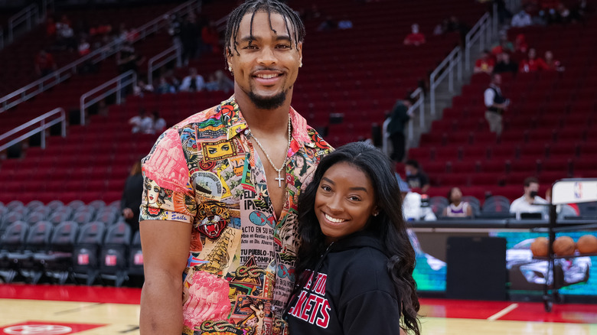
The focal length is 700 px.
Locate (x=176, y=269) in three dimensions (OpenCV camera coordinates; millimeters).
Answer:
(-279, 234, 1603)

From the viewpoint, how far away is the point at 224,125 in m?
1.73

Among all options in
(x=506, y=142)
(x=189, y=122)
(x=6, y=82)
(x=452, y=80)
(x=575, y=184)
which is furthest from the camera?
(x=6, y=82)

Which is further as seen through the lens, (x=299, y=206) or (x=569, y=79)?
(x=569, y=79)

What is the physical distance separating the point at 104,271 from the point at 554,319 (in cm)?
541

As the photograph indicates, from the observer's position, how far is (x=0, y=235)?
988cm

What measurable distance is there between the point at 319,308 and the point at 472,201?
7.65 metres

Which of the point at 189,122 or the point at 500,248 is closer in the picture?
the point at 189,122

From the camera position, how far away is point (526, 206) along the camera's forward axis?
26.8ft

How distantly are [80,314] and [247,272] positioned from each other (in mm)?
5391

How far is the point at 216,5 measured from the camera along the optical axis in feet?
65.8

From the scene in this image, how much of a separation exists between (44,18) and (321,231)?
21.9 m

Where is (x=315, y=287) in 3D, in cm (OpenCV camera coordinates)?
(4, 30, 175)

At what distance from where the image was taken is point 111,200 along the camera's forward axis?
40.9 ft

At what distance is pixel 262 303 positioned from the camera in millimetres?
1700

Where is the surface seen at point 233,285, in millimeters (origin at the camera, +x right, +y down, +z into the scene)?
(-153, 280, 1660)

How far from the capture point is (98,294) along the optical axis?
7.98 metres

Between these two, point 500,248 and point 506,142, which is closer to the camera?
point 500,248

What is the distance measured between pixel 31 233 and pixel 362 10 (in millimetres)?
10633

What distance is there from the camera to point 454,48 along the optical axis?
1408cm

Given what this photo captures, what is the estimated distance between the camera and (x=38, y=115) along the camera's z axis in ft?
53.4

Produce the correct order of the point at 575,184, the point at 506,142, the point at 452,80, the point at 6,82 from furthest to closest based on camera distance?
the point at 6,82
the point at 452,80
the point at 506,142
the point at 575,184

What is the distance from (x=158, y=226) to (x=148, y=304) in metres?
0.17
